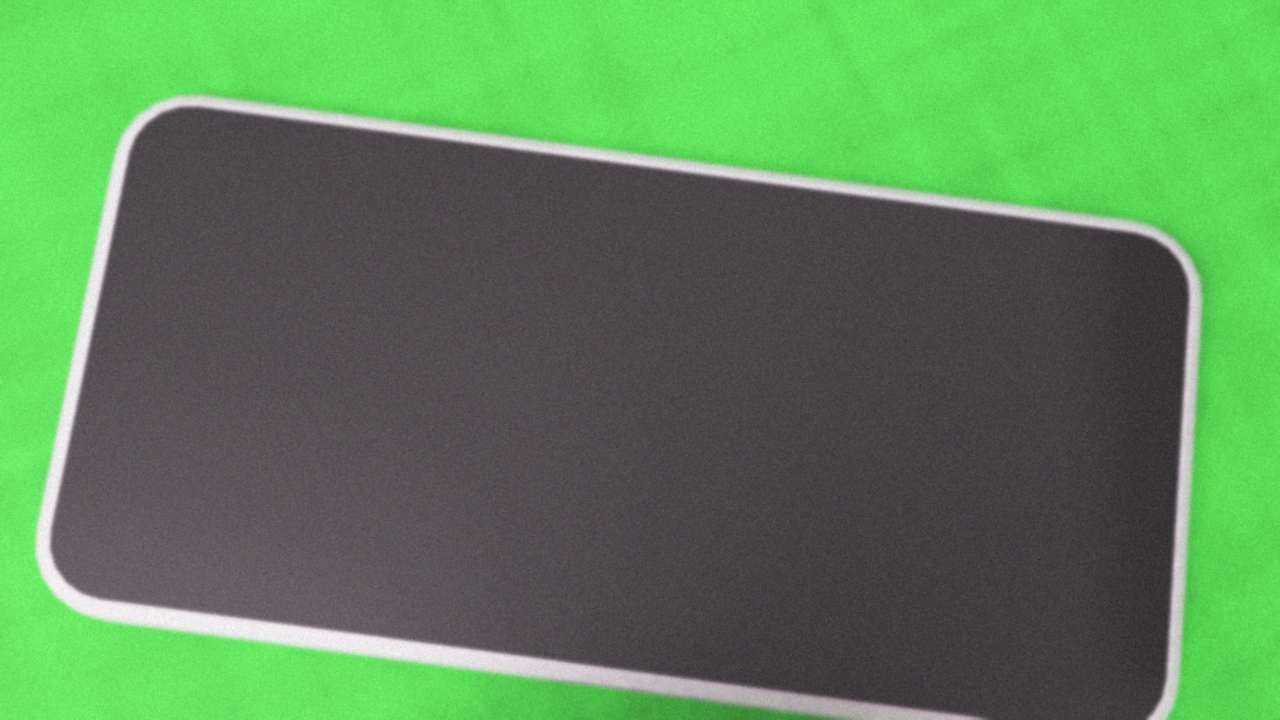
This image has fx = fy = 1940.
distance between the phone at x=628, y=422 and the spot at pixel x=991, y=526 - 5.2 cm
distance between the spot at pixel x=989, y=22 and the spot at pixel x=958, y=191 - 2.8 cm
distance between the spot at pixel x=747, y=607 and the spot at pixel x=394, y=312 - 6.4 cm
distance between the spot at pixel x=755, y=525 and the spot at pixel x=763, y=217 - 4.4 cm
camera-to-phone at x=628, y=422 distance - 26.9 cm
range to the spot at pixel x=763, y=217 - 27.7 cm
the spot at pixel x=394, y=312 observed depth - 27.2 cm
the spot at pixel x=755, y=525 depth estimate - 26.6 cm
